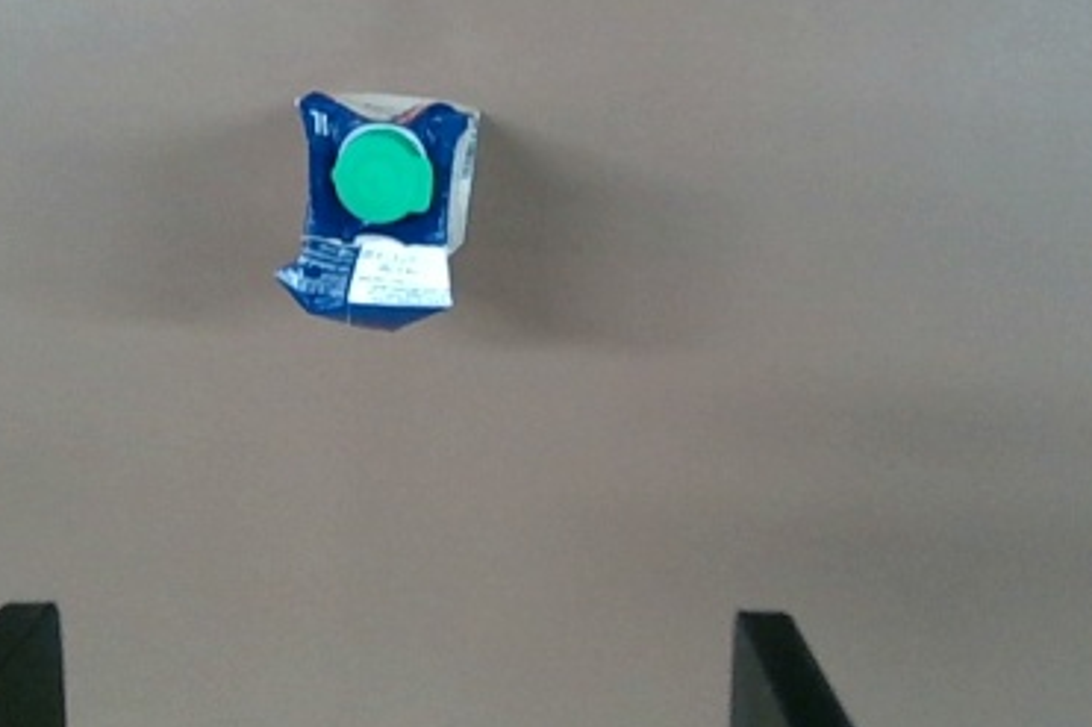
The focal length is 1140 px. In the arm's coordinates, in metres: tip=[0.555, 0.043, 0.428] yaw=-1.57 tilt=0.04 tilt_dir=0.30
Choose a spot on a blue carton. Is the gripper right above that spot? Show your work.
Blue carton: at (390, 160)
Going straight down, the gripper lands at: (465, 276)
Gap right in the picture ≈ -0.021 m
Gap up in the picture ≈ 0.065 m
Picture right, in the arm's axes = (cos(yaw), sin(yaw)) = (cos(-1.57), sin(-1.57)) = (0.001, -1.000)
Picture up, in the arm's axes = (-sin(yaw), cos(yaw)) = (1.000, 0.001)
Move = gap right × picture right + gap up × picture up = -0.021 × (0.001, -1.000) + 0.065 × (1.000, 0.001) = (0.065, 0.021) m
Target = tip + move = (0.555, 0.043) + (0.065, 0.021) = (0.620, 0.064) m
Distance to move = √(0.065² + 0.021²) = 0.068 m
Lined up (within 0.02 m)? 0.068 ≥ 0.02, so no
